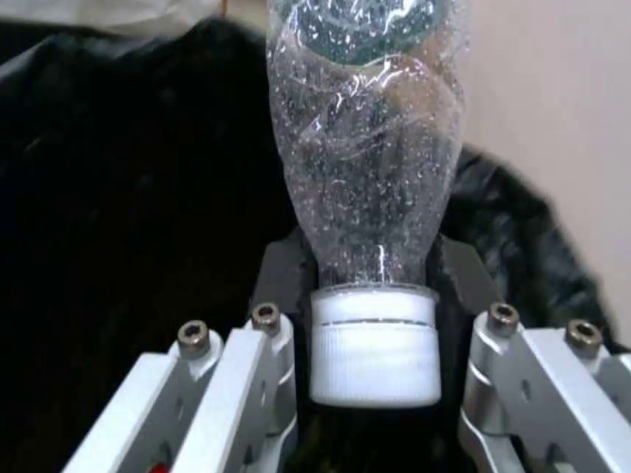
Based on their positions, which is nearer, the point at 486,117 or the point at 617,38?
the point at 617,38

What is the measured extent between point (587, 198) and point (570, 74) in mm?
202

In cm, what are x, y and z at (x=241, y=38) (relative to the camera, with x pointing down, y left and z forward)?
(-7.6, 3.8, 18.8)

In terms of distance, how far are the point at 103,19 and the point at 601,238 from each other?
1.02 m

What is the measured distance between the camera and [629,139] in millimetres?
693

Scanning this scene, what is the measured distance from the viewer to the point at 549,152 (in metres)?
0.78

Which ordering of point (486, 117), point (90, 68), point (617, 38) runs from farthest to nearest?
point (486, 117), point (617, 38), point (90, 68)

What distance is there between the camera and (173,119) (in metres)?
0.20

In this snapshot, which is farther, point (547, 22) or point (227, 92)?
point (547, 22)

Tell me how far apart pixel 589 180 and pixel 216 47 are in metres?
0.84

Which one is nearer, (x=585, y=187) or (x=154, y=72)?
(x=154, y=72)

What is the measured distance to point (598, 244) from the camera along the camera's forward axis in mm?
754

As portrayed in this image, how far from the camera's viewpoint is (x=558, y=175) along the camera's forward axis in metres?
0.77

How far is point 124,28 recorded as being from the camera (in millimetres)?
635

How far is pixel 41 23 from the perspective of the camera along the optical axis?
56.4 cm

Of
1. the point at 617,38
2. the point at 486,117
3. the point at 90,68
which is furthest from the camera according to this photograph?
the point at 486,117

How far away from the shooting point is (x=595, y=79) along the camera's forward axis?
27.79 inches

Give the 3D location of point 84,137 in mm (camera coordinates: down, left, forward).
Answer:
(-37, 115, 184)

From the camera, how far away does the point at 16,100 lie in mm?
161

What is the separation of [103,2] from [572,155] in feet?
3.03

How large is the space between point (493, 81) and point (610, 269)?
40.1 centimetres

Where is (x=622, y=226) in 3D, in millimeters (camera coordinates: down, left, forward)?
(-15, -643, 724)

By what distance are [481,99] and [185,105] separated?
809 mm
